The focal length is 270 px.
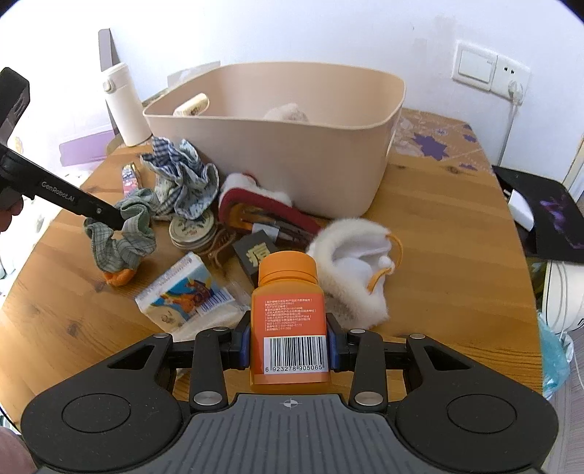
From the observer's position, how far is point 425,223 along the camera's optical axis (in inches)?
10.69

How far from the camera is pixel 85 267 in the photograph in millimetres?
284

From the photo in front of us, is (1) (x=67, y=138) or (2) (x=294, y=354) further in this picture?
(1) (x=67, y=138)

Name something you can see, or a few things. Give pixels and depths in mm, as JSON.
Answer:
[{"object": "bench", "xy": [437, 255], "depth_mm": 246}, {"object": "orange bottle", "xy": [288, 314], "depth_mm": 108}, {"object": "bin", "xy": [277, 153], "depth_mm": 220}]

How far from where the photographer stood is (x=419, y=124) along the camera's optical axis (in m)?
0.41

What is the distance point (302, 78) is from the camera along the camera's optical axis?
1.082 feet

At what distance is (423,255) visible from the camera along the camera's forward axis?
24.8 cm

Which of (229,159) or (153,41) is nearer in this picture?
(229,159)

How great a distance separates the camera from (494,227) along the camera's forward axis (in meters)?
0.26

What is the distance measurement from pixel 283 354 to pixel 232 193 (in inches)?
6.95

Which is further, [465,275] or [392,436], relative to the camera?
[465,275]

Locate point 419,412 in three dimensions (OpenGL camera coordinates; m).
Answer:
(0.030, -0.035, -0.050)

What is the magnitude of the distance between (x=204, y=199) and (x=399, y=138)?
0.31 metres

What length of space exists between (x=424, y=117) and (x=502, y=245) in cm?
31.0

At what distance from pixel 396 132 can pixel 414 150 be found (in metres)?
0.06

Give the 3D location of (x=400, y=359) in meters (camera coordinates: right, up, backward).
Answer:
(0.039, -0.035, -0.085)

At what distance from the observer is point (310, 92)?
1.125 ft

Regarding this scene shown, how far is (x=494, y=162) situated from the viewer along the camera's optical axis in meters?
0.45
